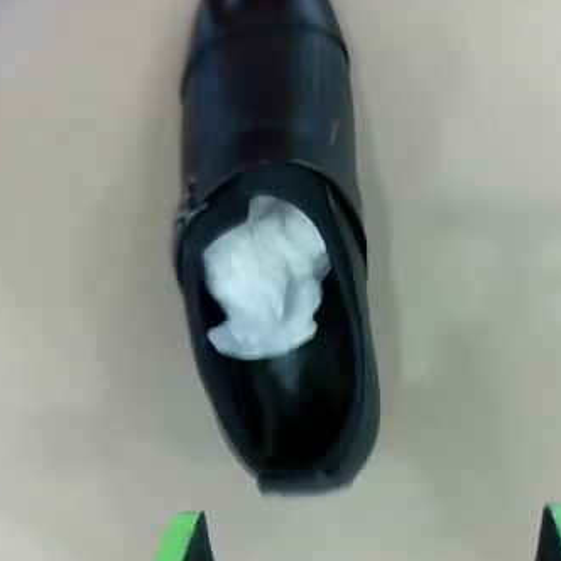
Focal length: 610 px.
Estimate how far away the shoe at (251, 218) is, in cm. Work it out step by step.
True size ~ 7.0 cm
Edge pixels: (176, 225), (360, 209)
Size in the image = sqrt((360 - 176)**2 + (225 - 209)**2) = 185 px
Depth = focal length * true size / size in the image = 610 * 7.0 / 185 = 23.1 cm
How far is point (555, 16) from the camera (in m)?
0.289
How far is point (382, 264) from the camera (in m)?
0.302
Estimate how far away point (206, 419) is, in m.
0.311
